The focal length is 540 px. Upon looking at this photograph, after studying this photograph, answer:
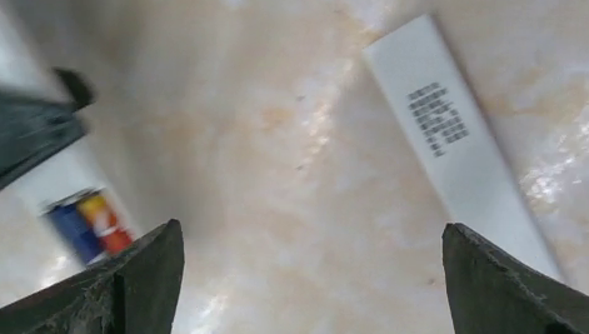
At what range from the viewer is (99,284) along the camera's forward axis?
0.326 feet

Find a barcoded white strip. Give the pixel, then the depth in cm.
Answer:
(457, 137), 20.8 cm

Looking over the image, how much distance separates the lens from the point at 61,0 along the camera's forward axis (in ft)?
0.80

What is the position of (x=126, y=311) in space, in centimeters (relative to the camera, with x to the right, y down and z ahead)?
(-3.2, 2.8, 10.6)

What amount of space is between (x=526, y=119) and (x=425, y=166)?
42 millimetres

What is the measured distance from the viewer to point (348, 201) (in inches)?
9.07

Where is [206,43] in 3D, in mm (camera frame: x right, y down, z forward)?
(-37, -52, 229)

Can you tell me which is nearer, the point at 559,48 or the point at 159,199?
the point at 559,48

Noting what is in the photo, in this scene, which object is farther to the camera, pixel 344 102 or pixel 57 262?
pixel 57 262

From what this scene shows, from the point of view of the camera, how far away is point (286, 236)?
0.24m

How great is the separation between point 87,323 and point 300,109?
0.487 feet

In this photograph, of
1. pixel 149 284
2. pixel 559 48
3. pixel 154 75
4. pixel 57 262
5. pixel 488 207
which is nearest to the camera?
pixel 149 284

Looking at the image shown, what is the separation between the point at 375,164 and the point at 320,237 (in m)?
0.04

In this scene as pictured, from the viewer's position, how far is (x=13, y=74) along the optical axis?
0.603ft

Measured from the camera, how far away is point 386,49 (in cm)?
20.5

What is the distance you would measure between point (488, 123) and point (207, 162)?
0.399 feet

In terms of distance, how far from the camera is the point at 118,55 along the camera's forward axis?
0.802ft

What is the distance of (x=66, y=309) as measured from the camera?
0.09 m
